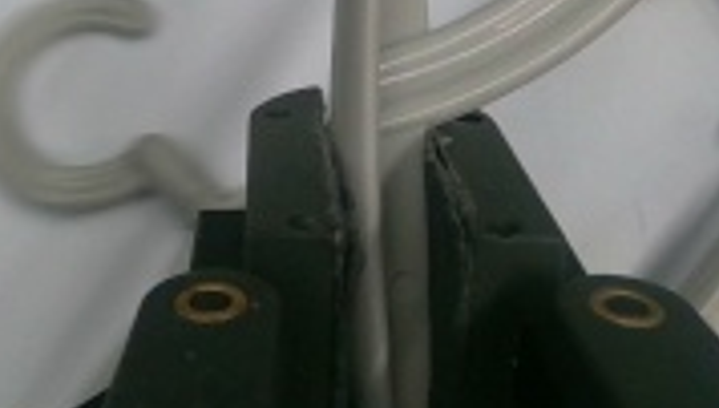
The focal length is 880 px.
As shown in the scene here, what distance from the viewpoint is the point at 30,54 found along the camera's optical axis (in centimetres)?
24.5

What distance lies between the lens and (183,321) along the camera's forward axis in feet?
0.23

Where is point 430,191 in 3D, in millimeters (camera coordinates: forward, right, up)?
(90, 7, 1)

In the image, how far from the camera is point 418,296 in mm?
90

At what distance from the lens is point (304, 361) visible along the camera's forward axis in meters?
0.08

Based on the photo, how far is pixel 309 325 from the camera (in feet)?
0.26

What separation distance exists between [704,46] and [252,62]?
12.8cm

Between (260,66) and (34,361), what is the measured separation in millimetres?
100

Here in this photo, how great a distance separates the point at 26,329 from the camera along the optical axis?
22.8cm

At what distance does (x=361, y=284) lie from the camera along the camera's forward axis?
88 mm

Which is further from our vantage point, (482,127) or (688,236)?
(688,236)

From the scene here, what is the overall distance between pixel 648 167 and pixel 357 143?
0.17m

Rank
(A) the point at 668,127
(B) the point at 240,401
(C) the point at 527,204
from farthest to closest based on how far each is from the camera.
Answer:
(A) the point at 668,127 → (C) the point at 527,204 → (B) the point at 240,401

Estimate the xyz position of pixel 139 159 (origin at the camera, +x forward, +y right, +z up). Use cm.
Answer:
(23.2, -5.9, 1.2)

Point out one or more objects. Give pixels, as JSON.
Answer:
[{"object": "raised hanger", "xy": [381, 90]}]

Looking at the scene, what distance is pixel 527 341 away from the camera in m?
0.08

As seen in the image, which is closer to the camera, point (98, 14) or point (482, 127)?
point (482, 127)

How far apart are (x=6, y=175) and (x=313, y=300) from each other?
18.1cm
